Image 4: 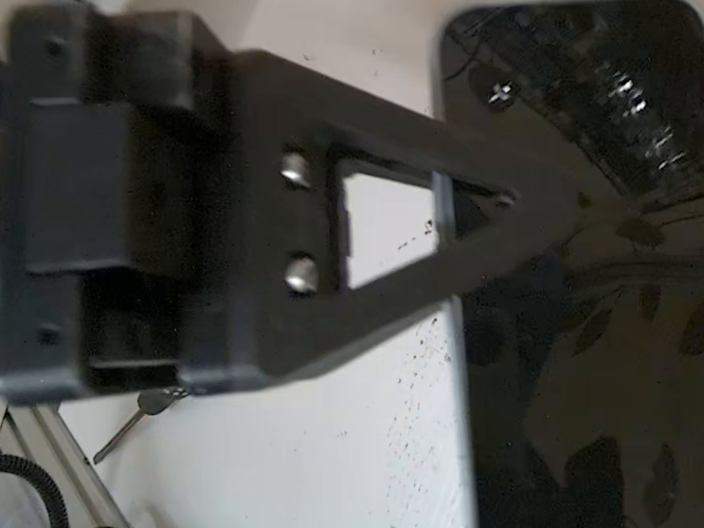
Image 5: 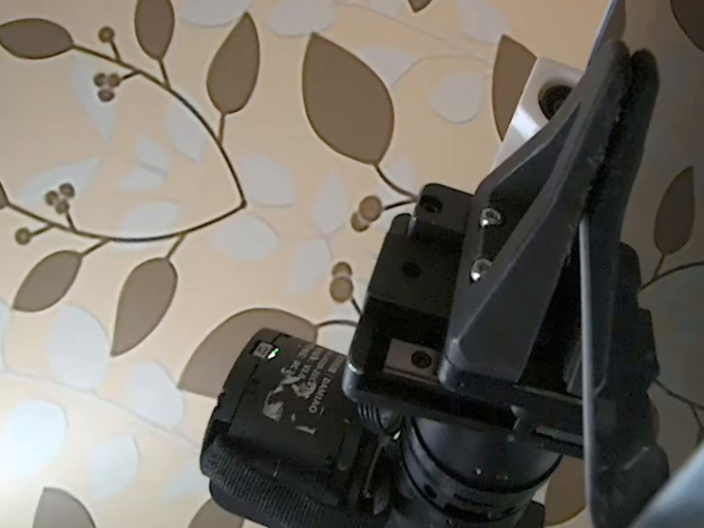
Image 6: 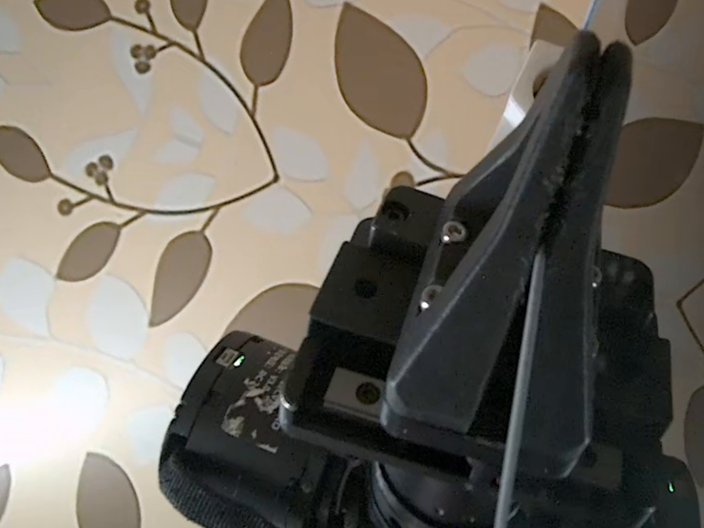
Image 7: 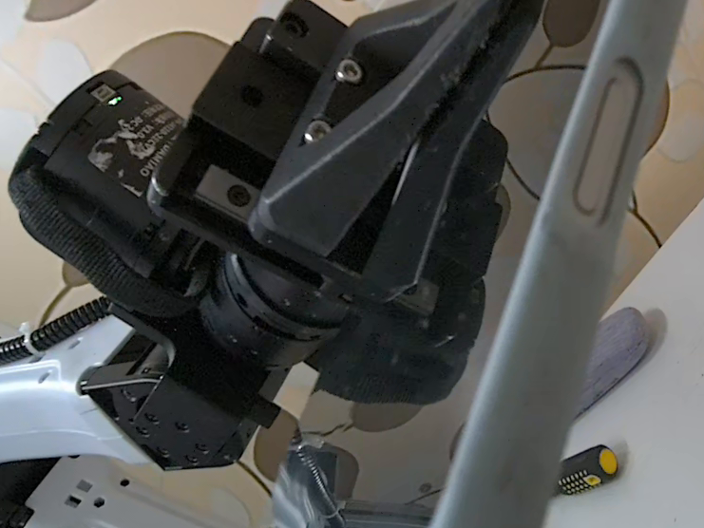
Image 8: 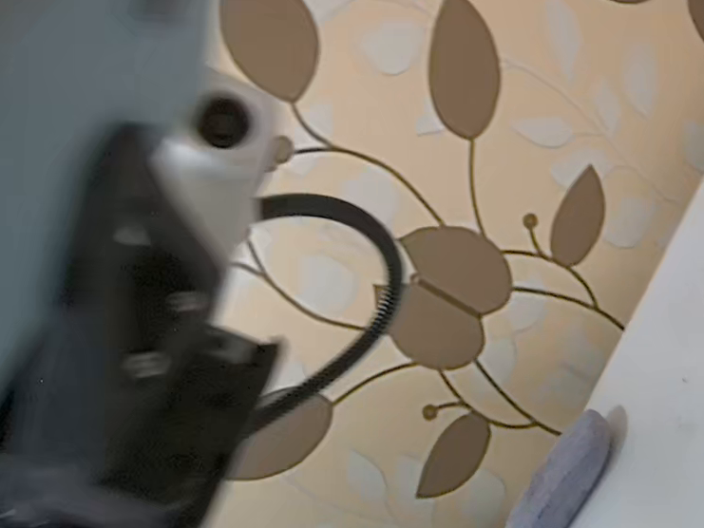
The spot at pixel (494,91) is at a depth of 0.69 metres.
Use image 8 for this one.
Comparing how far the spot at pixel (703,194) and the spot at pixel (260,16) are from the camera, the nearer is the spot at pixel (703,194).
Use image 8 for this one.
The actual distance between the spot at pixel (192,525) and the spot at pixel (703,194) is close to 0.56 metres.
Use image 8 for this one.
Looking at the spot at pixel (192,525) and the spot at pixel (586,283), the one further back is the spot at pixel (586,283).
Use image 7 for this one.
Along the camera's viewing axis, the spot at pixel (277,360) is 0.30 metres out.
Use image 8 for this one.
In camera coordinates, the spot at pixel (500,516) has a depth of 0.74 metres.
